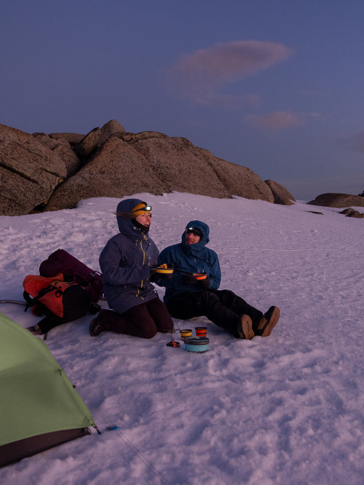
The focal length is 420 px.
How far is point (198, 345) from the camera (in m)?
4.742
